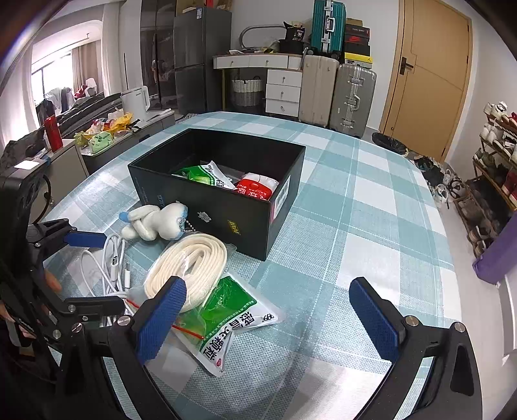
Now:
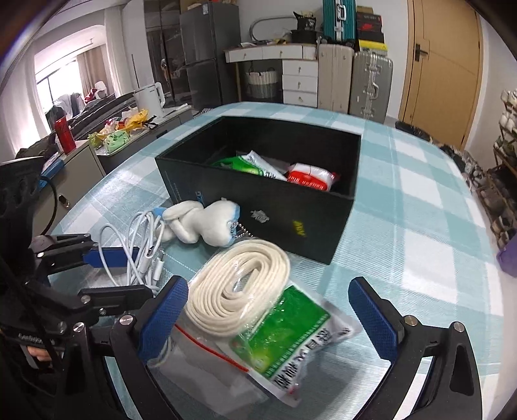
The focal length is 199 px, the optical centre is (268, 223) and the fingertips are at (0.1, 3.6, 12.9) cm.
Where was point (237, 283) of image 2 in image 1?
[185, 268]
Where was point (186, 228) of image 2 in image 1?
[147, 227]
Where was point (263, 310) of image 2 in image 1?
[204, 294]
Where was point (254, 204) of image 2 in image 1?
[200, 207]
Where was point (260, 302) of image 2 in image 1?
[201, 286]
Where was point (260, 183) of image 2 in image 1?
[206, 190]
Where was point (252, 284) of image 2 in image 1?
[196, 269]
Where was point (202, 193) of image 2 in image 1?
[163, 196]
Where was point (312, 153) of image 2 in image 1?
[265, 163]
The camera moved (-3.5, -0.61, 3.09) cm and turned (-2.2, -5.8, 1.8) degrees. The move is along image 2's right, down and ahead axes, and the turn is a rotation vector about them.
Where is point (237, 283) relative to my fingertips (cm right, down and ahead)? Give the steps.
Same point in image 1: (185, 268)
Lens distortion: too large to triangulate
Estimated depth ~ 13.7 cm
Right of the camera ~ -2.2 cm
Down from the camera ~ 4.3 cm
Offset = (right, down, depth) - fingertips = (-2.2, 4.3, 13.7) - (0.1, 3.6, 12.9) = (-2.3, 0.7, 0.8) cm
Would the fingertips close on that exact spot? maybe
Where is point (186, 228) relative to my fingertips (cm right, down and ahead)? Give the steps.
Same point in image 1: (147, 227)
Lens distortion: too large to triangulate
Estimated depth ~ 16.5 cm
Right of the camera ~ -7.2 cm
Down from the camera ~ 0.4 cm
Offset = (right, down, depth) - fingertips = (-7.2, 0.4, 16.5) - (0.1, 3.6, 12.9) = (-7.3, -3.2, 3.6) cm
Would the fingertips close on that exact spot? no
